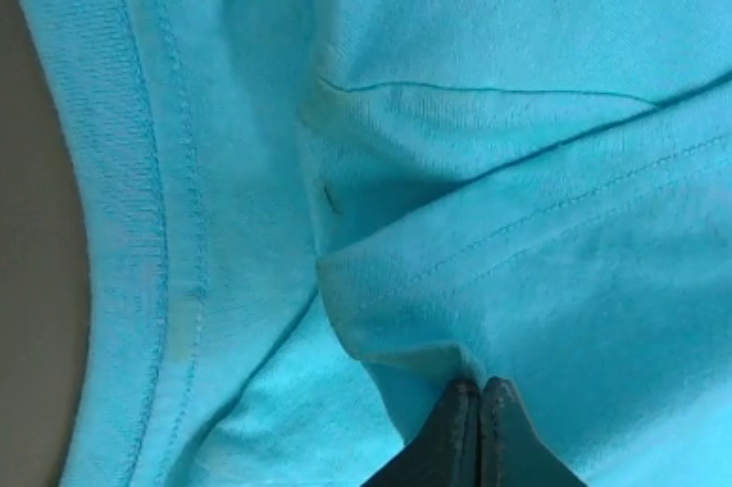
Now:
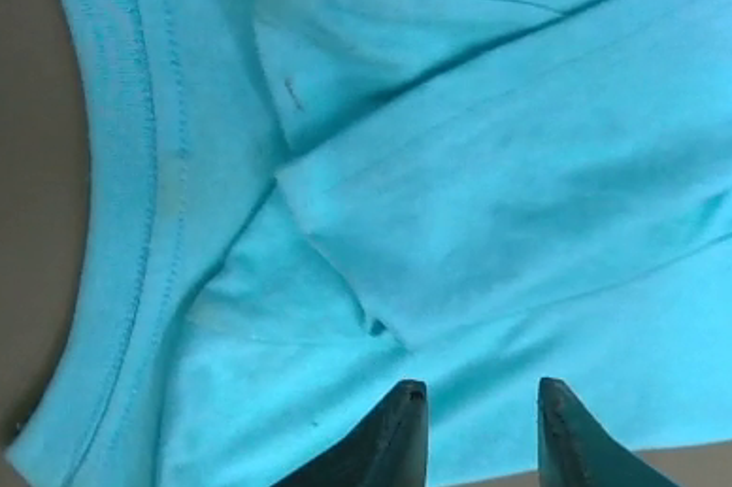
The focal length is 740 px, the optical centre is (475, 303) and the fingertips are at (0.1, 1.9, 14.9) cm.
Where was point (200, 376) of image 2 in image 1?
out of view
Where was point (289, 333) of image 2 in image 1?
[309, 474]
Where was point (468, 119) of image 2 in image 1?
[541, 222]
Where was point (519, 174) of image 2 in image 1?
[606, 291]
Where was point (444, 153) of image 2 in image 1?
[513, 260]
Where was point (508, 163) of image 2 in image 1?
[592, 277]
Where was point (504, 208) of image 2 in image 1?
[590, 331]
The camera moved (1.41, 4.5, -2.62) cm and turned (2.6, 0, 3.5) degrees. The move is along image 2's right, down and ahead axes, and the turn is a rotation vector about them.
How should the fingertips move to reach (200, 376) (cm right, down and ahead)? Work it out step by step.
Same point in image 1: out of view, so can't triangulate
Depth by eye ~ 20.3 cm
Right of the camera = (x - centre x) * depth / focal length = (200 - 475) * 20.3 / 740 = -7.5 cm
Down from the camera = (y - centre y) * depth / focal length = (376 - 303) * 20.3 / 740 = 2.0 cm
From the fingertips = (right, down, depth) - fingertips = (-7.5, 2.0, 20.3) - (0.1, 1.9, 14.9) = (-7.6, 0.1, 5.4) cm
Is that point where the fingertips would close? no
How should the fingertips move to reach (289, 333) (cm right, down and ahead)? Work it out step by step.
Same point in image 1: (309, 474)
Lens distortion: small
With the camera's turn undone = (309, 474) rotated by (-2.6, 0, -3.5) degrees = (319, 520)
Disparity in y = 520 - 333 = 187 px
Pixels from centre = 520 - 303 = 217 px
Depth = (focal length * move down - pixels from centre * move ahead) / disparity = (740 * 4.5 - 217 * (-2.62)) / 187 = (3330 - (-568.54)) / 187 = 3898.54 / 187 = 20.8 cm
Right of the camera = (x - centre x) * depth / focal length = (289 - 475) * 20.8 / 740 = -5.2 cm
Down from the camera = (y - centre y) * depth / focal length = (333 - 303) * 20.8 / 740 = 0.8 cm
From the fingertips = (right, down, depth) - fingertips = (-5.2, 0.8, 20.8) - (0.1, 1.9, 14.9) = (-5.3, -1.1, 5.9) cm
Is that point where the fingertips would close? no
